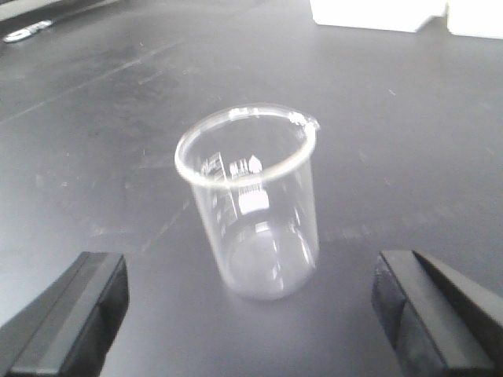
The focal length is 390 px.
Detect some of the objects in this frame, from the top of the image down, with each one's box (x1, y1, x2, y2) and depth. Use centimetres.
- white box: [447, 0, 503, 38], 35.8 cm
- silver metal object: [2, 20, 53, 43], 67.1 cm
- clear glass beaker: [174, 104, 319, 299], 21.1 cm

